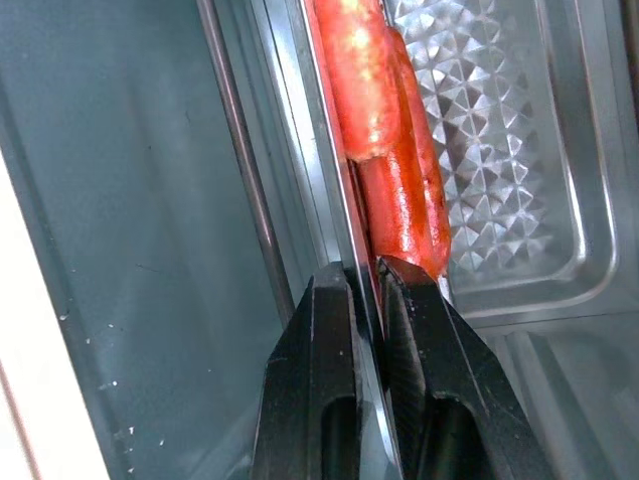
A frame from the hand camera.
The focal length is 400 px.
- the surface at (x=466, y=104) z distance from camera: 251 mm
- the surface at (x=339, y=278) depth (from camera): 81 mm
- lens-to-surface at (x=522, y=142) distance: 236 mm
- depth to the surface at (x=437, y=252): 111 mm
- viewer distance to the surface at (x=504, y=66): 237 mm
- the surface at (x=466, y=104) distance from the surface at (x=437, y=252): 177 mm
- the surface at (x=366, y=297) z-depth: 83 mm
